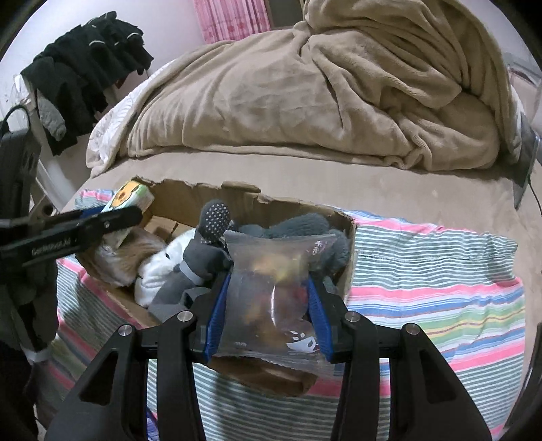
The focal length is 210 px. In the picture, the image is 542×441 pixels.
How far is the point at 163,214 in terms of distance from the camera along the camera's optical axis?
0.820 ft

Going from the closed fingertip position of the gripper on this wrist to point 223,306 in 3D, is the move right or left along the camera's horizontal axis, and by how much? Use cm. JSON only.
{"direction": "left", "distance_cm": 2.0}

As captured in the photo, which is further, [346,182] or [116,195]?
[346,182]

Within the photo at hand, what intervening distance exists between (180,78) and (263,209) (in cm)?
55.7

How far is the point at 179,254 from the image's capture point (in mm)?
178

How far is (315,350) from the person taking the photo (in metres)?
0.08

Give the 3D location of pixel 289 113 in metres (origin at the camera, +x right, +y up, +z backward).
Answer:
(0.035, 0.175, -0.303)

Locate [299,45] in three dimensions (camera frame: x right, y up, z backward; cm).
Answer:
(6.3, 35.1, -30.2)

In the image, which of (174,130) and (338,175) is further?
(174,130)

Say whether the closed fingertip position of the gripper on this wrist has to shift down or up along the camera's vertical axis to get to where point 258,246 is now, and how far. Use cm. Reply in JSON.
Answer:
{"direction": "up", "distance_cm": 2.4}

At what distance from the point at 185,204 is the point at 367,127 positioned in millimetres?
276

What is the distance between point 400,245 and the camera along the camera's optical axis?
0.602ft

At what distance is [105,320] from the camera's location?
176 millimetres

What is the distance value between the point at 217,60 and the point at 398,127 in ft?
1.56

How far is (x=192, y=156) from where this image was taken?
420 millimetres

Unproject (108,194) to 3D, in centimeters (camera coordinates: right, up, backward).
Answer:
(-32.4, 5.6, -33.2)

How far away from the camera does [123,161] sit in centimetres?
51.6

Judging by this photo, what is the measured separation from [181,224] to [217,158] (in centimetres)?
19.2

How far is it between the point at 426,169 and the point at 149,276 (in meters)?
0.43

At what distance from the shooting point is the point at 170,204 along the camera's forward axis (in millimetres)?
226

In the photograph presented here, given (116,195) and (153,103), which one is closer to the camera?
(116,195)

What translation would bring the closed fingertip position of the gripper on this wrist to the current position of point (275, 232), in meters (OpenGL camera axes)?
(0.004, 0.030, -0.011)

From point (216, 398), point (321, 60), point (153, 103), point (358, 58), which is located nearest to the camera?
point (216, 398)

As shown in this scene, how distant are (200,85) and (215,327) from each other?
0.45 m

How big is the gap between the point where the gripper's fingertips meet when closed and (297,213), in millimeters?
53

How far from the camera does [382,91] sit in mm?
242

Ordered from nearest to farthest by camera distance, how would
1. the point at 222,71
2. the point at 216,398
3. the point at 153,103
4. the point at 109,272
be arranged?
the point at 216,398 → the point at 109,272 → the point at 222,71 → the point at 153,103
